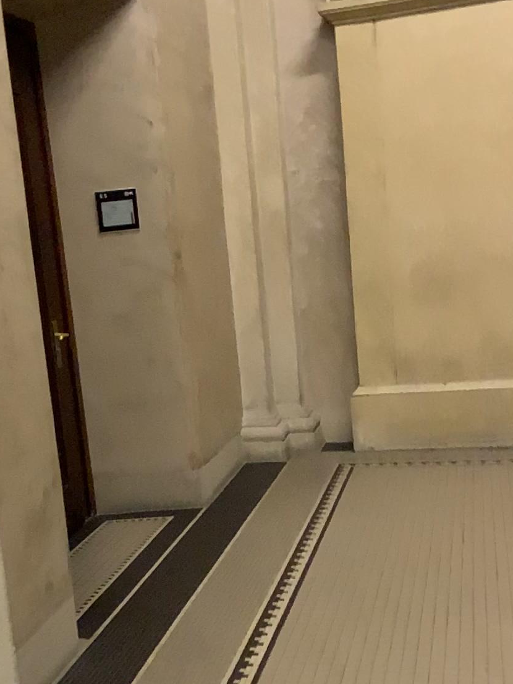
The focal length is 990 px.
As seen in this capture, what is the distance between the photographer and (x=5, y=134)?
3.30 metres

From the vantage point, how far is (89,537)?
4721 mm

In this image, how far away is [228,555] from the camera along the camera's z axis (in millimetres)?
4379

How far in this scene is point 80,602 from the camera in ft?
12.6

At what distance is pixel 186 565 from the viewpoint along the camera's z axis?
429cm

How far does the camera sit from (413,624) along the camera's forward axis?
3.50 m

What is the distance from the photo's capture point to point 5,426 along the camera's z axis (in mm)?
3070

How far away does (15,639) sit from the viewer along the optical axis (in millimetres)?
2987

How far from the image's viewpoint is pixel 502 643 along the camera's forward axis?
331 cm
